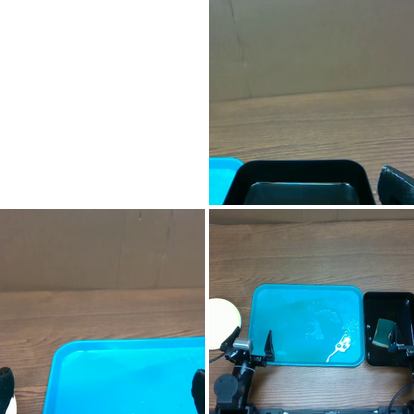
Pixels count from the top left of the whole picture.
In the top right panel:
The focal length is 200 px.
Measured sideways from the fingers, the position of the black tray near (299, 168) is 2.5 cm to the right.
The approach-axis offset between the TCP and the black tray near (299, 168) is 16.4 cm.
